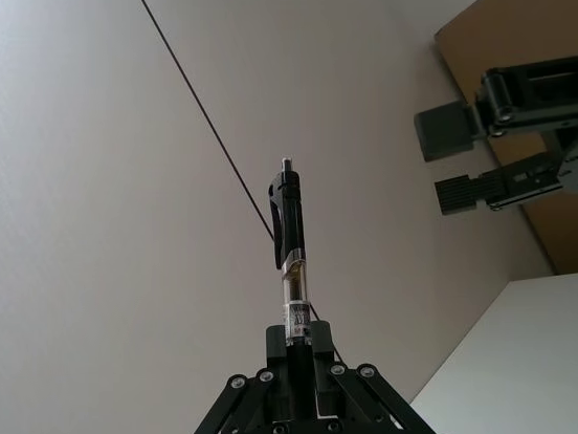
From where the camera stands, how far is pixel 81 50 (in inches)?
19.77

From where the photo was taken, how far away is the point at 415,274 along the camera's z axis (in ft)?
2.31

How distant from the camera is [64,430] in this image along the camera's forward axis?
405 mm

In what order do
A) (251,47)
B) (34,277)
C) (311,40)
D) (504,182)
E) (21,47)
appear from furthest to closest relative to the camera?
(311,40)
(251,47)
(21,47)
(34,277)
(504,182)

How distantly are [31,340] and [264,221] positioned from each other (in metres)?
0.30

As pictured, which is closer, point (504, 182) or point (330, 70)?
point (504, 182)

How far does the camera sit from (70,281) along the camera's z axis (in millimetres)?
439

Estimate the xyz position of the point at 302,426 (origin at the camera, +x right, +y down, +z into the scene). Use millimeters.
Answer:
(4, 63, 127)

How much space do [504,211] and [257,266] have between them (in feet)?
1.91

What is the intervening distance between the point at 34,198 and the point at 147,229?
124mm

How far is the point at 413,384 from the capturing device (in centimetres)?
64.5

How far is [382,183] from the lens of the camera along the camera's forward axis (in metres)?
0.71

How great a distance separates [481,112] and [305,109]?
535 mm

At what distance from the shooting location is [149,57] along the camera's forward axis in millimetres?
548

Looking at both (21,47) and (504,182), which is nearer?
(504,182)

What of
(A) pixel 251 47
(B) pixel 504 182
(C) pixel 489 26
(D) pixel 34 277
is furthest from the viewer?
(C) pixel 489 26

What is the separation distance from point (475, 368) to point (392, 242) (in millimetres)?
224

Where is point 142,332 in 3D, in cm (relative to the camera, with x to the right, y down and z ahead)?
(-16.4, 12.9, 46.3)

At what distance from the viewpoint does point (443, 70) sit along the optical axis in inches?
34.43

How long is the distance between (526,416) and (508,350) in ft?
0.48

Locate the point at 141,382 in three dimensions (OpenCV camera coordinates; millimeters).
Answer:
(-160, 179, 451)

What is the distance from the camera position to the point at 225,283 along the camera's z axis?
1.734 ft

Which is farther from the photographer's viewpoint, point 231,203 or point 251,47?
point 251,47
